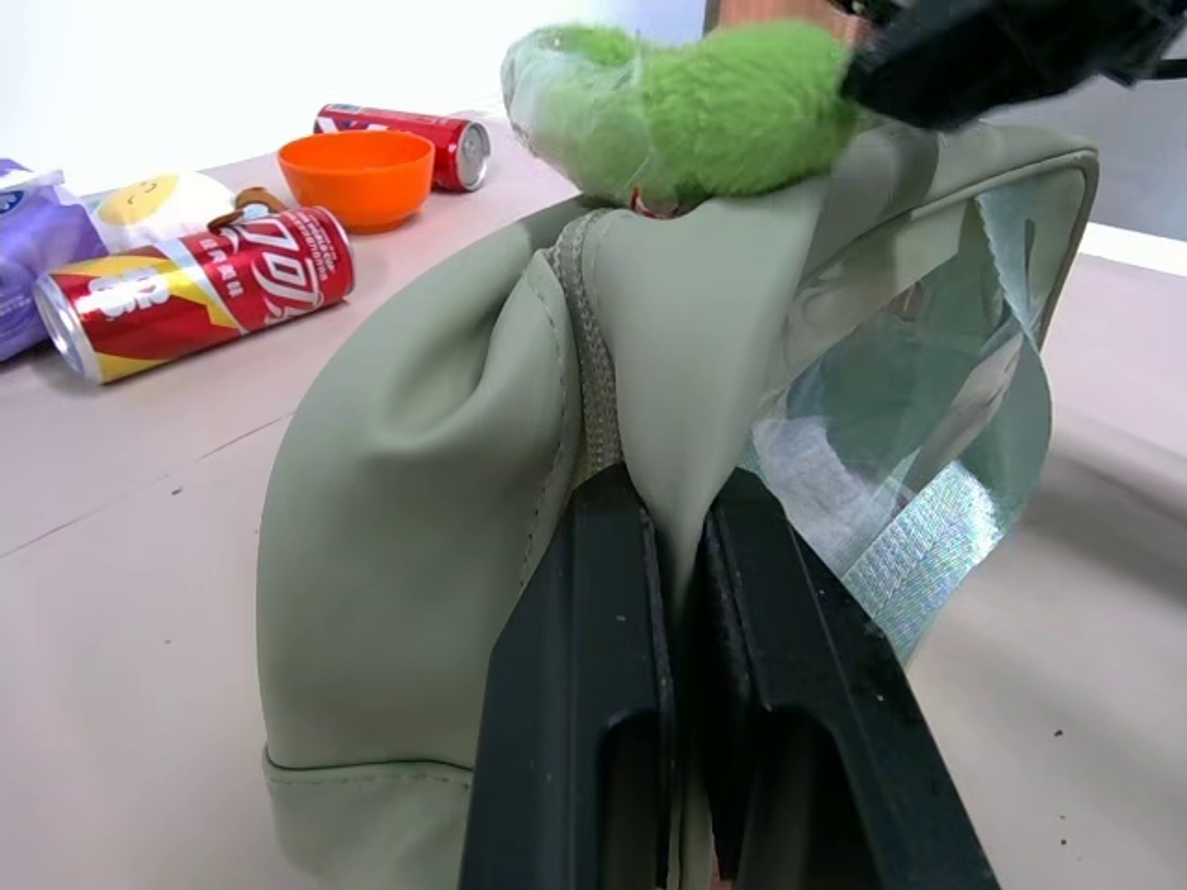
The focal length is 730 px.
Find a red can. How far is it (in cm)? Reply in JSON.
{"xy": [188, 295], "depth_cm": 34.3}
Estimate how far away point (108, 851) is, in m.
0.17
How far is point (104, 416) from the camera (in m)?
0.32
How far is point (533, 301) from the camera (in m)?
0.10
